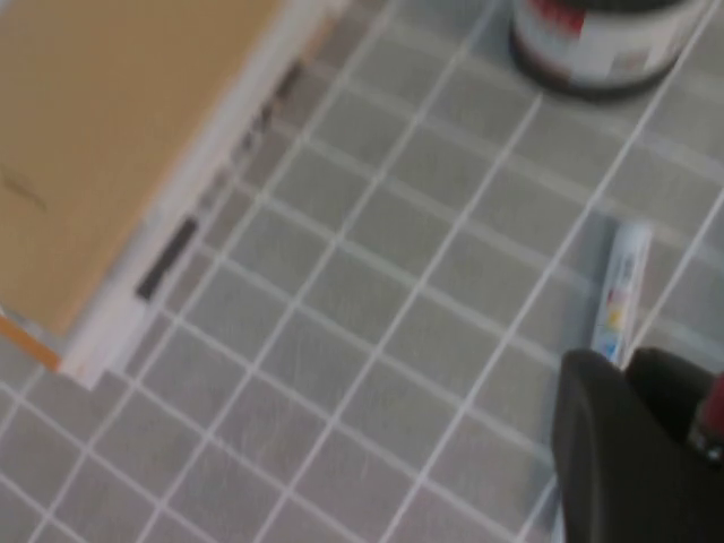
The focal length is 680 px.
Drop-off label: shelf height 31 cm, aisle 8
- I want to know how far the spot at [621, 299] is from the camera. (in inches) Digits only.
= 11.8
- Estimate depth: pixel [74, 322]. (in inches) Digits only.
= 13.3
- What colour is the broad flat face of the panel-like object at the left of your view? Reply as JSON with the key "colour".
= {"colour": "tan"}
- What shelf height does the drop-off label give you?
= The label gives a shelf height of 31 cm.
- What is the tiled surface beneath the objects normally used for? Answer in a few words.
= Covering a floor or counter
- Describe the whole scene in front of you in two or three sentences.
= I'm looking down at a grey surface divided by a grid of pale lines, and the picture is rather blurry. A flat, panel-like object lies at the left, a dark and white rounded object stands near the top right, and a slim, light-coloured stick-like object lies on the right. Part of a dark gripper shows at the lower right.
- Which one is more distant from the lens: pixel [53, 171] or pixel [454, 523]?
= pixel [53, 171]
